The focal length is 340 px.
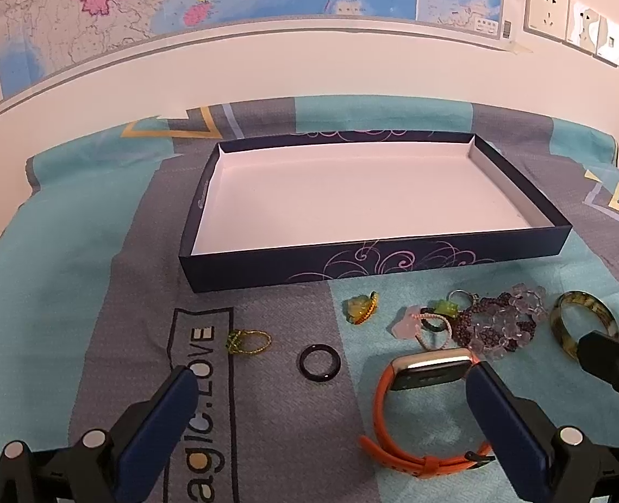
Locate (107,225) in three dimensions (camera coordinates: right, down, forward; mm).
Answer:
(-196, -27, 281)

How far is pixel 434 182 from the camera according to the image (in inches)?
12.21

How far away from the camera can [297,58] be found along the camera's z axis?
375 millimetres

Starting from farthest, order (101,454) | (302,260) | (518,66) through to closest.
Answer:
(518,66) → (302,260) → (101,454)

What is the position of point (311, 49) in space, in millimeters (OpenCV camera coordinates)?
(-2, -256, 368)

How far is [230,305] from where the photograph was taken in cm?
20.4

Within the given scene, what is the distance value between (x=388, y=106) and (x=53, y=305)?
43.3cm

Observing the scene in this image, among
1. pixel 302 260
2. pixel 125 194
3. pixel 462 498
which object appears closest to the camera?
pixel 462 498

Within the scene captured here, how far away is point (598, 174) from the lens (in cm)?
35.6

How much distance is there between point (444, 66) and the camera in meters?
0.385

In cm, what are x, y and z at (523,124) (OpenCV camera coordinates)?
(32.8, -20.5, 41.8)

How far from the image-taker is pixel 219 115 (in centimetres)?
39.4

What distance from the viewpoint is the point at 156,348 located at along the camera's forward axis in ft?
0.588

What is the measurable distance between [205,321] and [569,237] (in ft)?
1.040

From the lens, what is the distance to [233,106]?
0.395m

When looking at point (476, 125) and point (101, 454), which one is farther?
point (476, 125)

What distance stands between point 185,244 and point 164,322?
0.170 ft

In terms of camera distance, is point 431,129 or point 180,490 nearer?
point 180,490

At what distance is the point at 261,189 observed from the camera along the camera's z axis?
11.99 inches

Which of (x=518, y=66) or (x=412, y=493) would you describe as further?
(x=518, y=66)

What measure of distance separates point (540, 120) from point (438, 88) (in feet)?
0.628

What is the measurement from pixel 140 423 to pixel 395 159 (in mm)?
339

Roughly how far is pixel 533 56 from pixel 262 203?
46.8cm
